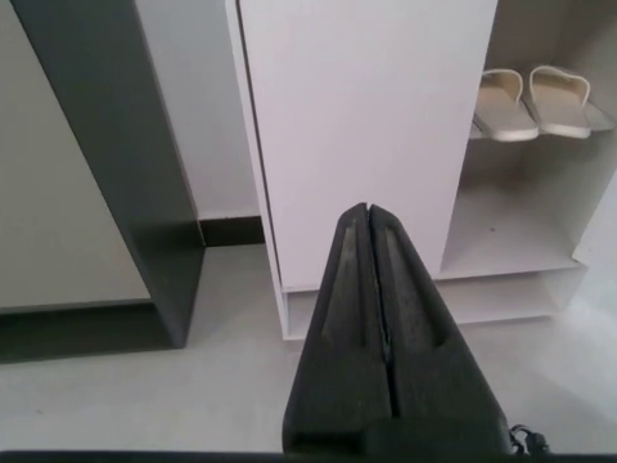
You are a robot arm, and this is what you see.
### Find the real distance, not the image one, between point <369, 147> and point <127, 189>. Use m.
0.245 m

### How far does the camera sit from point <422, 36> (m)?
0.307 m

### Next, the distance between point <333, 81> and point <226, 156>. Use m.
0.314 m

### Say the depth of point <298, 44>. Use m.
0.308 m

### How far does point <226, 156> lie from the point of view of this shot (m)?
0.610 m

### Determine the distance from point <342, 166> to point <422, 36>. Use m.
0.124 m

### Looking at this photo, is point <333, 81> or point <342, 166> farther from where the picture was taken?
point <342, 166>

### Need depth of point <127, 189> from the camera. Use m.
0.432 m

